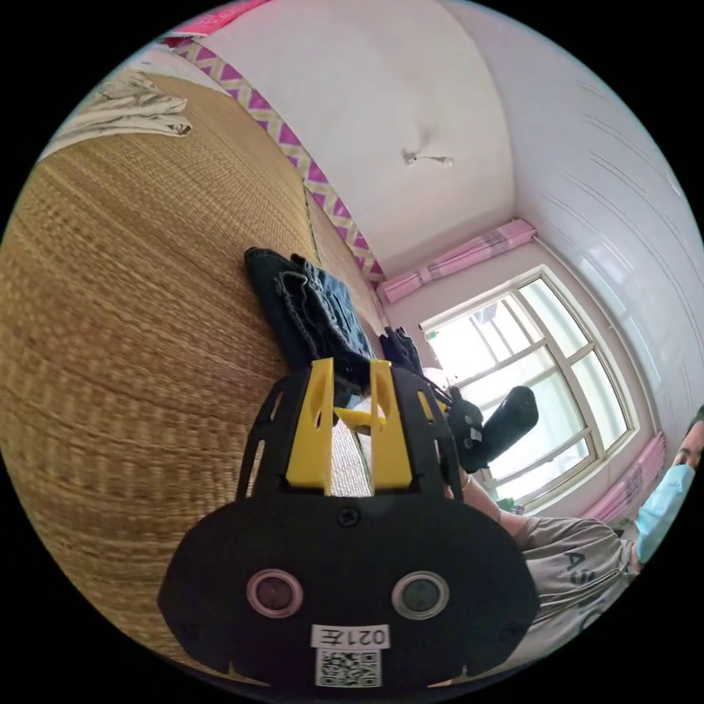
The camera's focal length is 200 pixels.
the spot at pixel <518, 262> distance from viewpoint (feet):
7.4
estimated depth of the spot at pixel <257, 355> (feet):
0.8
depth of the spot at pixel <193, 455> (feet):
0.4
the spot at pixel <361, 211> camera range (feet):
7.0
